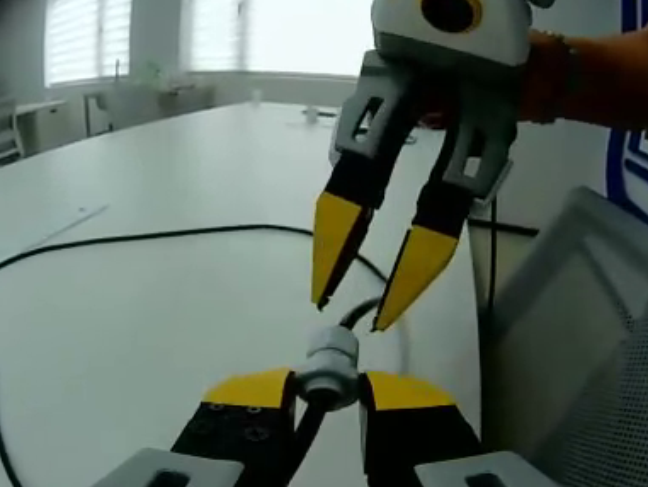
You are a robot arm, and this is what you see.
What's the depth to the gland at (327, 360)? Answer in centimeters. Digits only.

11.2

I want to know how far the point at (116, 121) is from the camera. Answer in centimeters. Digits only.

146.4

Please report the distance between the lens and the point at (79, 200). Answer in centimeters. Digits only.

55.9

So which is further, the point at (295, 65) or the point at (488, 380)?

point at (295, 65)

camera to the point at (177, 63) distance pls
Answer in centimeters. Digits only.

274.5

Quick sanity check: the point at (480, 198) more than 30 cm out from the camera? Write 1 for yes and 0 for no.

0

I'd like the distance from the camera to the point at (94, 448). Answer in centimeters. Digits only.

18.3

